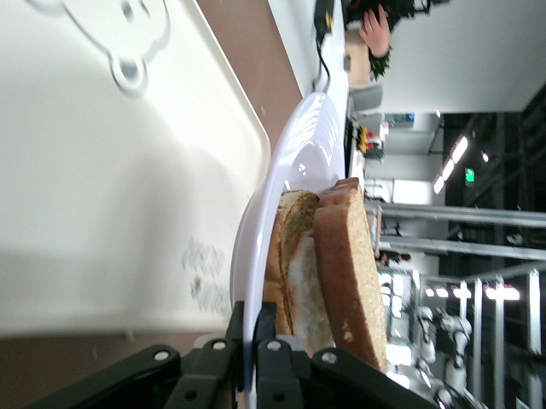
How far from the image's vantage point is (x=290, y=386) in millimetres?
90

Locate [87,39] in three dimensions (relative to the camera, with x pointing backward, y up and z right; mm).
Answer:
(-195, 101, -112)

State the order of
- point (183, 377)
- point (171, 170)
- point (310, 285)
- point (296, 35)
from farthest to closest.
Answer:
point (296, 35) > point (171, 170) > point (310, 285) > point (183, 377)

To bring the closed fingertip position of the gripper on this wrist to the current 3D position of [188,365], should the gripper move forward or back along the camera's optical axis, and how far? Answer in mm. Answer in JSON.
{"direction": "back", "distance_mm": 52}

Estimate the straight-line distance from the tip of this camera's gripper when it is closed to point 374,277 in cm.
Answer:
9.3

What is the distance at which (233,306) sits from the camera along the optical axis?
0.557ft

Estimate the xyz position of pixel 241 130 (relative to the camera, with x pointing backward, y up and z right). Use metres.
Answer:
(-0.411, 0.096, -0.043)

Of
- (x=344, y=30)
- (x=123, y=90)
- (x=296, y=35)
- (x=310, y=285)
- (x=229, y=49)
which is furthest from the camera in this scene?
(x=344, y=30)

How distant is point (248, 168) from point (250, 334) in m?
0.326

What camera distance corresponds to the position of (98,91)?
20.5 centimetres

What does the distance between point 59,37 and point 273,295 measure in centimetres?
18.3

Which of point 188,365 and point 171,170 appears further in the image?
point 171,170

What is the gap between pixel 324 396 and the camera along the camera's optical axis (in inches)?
4.24

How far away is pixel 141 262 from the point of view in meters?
0.251

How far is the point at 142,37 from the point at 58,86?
3.33 inches

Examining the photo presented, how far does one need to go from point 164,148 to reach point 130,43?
7.9cm

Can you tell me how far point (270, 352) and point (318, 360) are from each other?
0.017 metres

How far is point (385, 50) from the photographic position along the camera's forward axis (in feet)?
4.174

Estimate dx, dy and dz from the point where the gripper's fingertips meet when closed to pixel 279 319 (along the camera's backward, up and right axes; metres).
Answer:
(-0.014, 0.002, 0.012)

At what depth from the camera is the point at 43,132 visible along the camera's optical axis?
0.174m

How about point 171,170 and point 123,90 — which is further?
point 171,170

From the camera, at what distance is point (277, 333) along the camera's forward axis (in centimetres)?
17.8

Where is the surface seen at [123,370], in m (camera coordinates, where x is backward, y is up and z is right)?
(-0.101, -0.050, -0.047)

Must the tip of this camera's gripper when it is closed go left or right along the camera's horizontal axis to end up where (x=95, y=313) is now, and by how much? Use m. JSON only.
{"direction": "left", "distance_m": 0.106}

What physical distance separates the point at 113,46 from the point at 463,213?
1.335m

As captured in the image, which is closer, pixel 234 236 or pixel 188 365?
pixel 188 365

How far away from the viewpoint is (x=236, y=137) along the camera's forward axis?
39.8 cm
